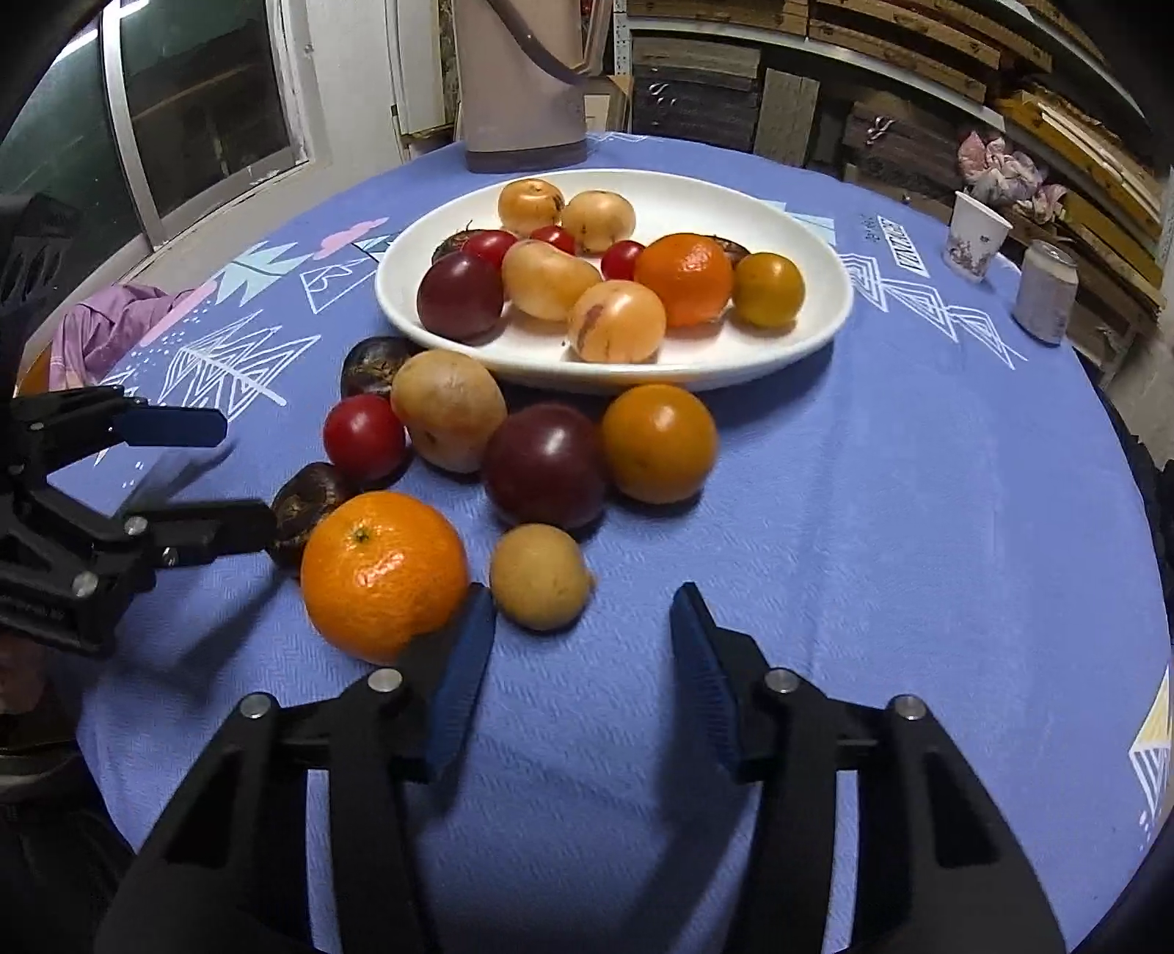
[request] What's the depth of the mandarin in this frame? (Unit: mm) Answer in JSON.
[reply] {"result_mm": 95}
[request] gripper aperture needed for the small tan fruit? (Unit: mm) Answer in JSON.
[reply] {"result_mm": 27}
[request] From this vantage point, how far off is the blue patterned tablecloth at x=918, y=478? (Unit: mm) Answer in JSON.
[reply] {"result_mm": 153}
[request] Figure out whether the white oval plate or the small tan fruit is nearer the camera. Answer in JSON.
[reply] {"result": "small tan fruit"}
